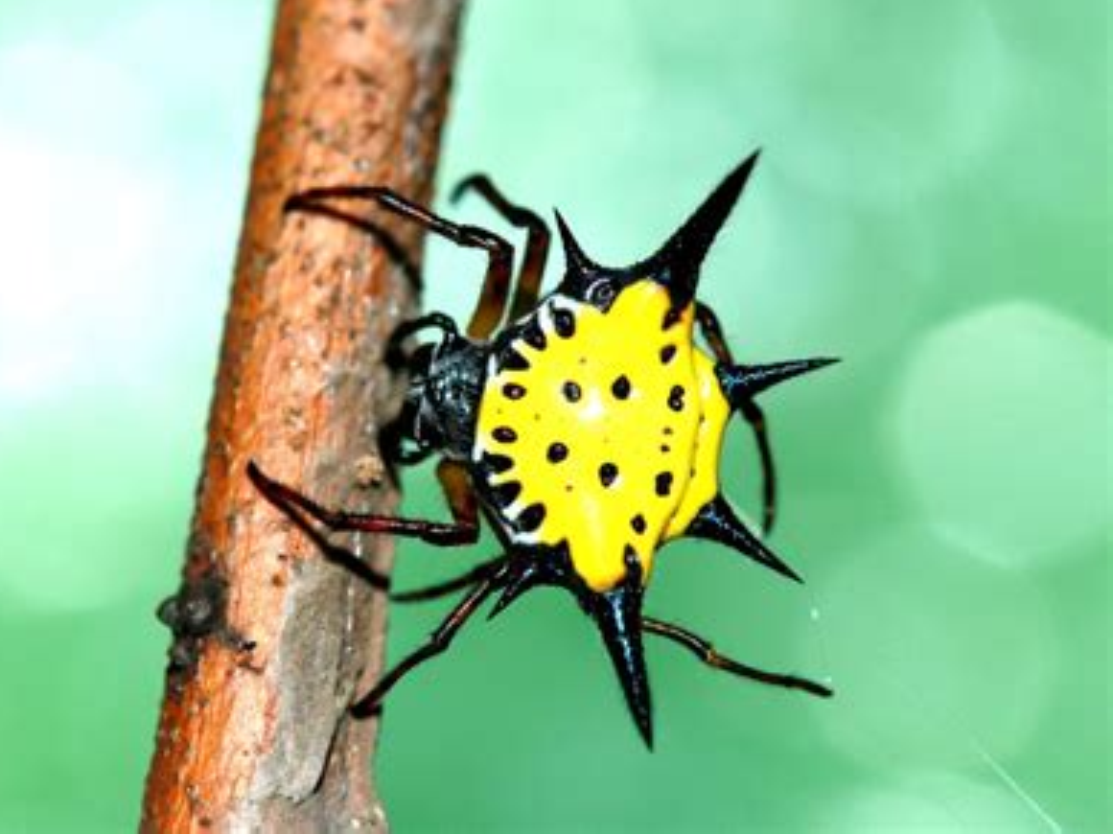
i need the depth for the surface at (x=251, y=383)
Tell me briefly.
Roughly 5.0 cm from the viewpoint.
i need the depth for the surface at (x=648, y=343)
Tell me briefly.
Roughly 5.0 cm from the viewpoint.
i need the depth for the spiny orb weaver spider near (x=570, y=429)
Tell me briefly.
Roughly 5.0 cm from the viewpoint.
